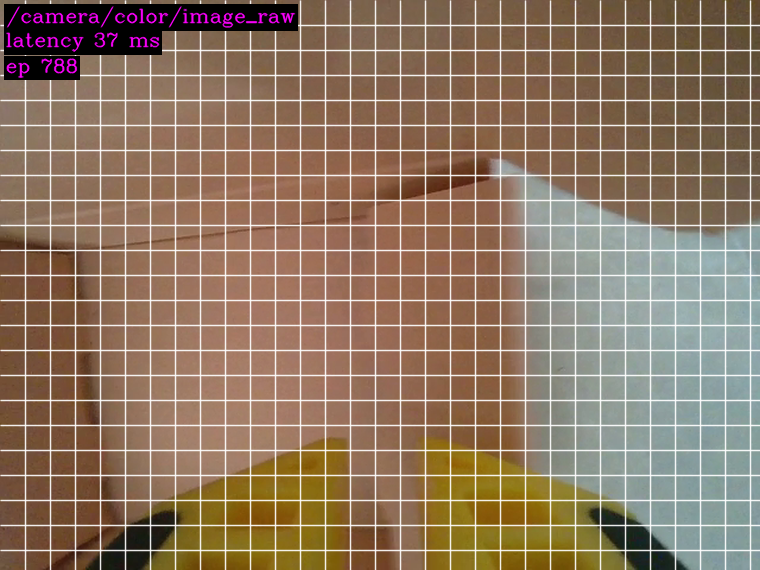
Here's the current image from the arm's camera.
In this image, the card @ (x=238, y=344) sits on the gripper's left.
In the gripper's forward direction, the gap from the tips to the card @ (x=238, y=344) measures 6.3 cm.
